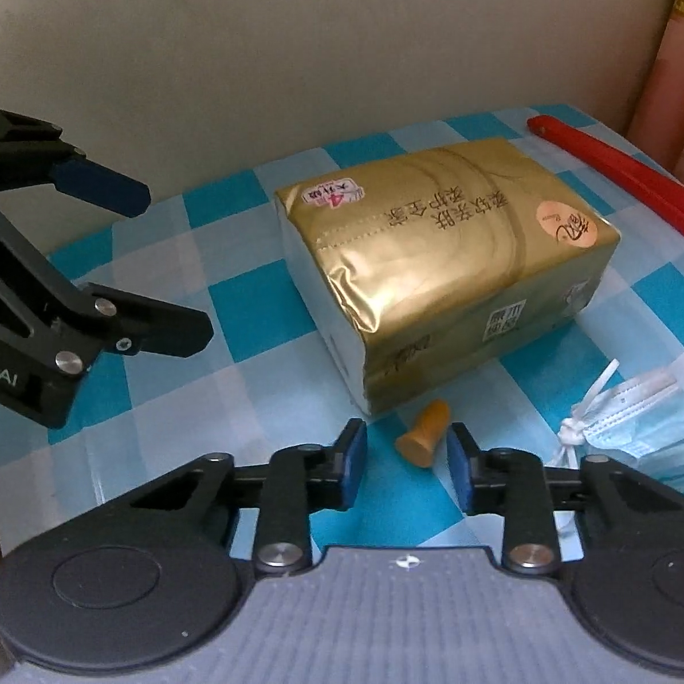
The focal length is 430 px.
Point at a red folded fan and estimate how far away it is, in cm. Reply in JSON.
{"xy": [663, 209], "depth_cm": 29.3}
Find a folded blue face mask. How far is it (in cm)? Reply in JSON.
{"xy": [646, 427], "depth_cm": 14.8}
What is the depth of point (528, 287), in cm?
16.8
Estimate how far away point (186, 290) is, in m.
0.219
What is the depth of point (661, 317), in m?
0.235
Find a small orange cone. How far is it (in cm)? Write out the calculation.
Pixel: (423, 436)
Edges: (410, 462), (436, 399)
Span in the image = √((436 - 410)² + (462 - 399)²) = 68 px
Real span ≈ 2.9 cm
Depth = focal length × real span / span in the image = 430 × 2.9 / 68 = 18.3 cm
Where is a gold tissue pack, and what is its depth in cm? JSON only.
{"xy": [451, 260], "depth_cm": 15.7}
